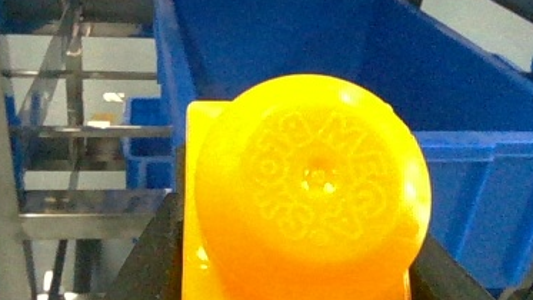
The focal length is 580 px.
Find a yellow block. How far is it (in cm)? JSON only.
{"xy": [306, 175], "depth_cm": 6.9}
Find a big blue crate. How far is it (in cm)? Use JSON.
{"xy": [503, 145], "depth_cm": 44.0}
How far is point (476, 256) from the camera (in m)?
0.508
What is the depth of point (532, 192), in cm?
48.1
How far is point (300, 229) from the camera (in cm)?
6.7
